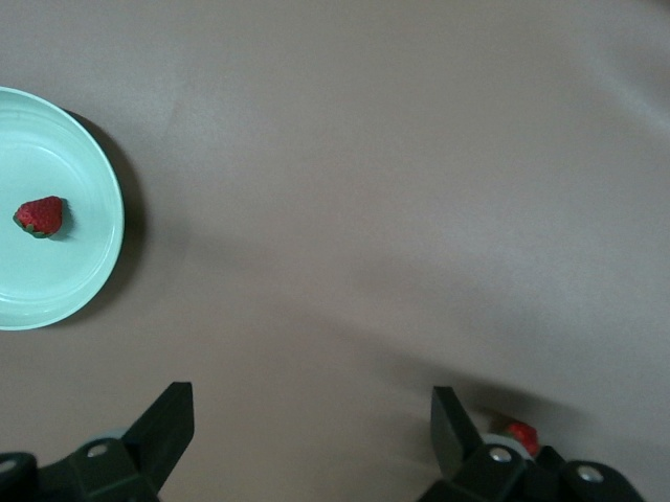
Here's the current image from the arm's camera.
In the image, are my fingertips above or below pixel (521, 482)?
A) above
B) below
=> A
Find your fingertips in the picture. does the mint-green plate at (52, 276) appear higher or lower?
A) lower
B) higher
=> B
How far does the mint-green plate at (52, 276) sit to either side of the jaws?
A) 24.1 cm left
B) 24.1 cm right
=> A
